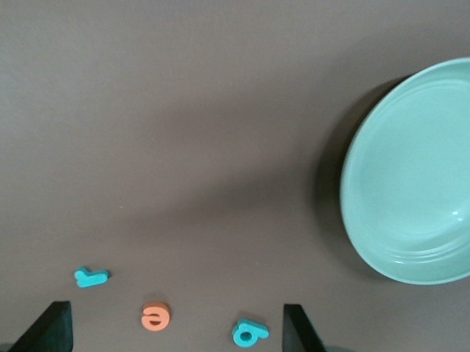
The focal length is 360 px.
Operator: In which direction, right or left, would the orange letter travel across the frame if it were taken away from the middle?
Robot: left
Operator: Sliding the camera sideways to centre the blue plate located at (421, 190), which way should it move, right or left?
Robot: right
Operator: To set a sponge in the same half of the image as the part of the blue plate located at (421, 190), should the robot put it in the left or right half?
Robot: right
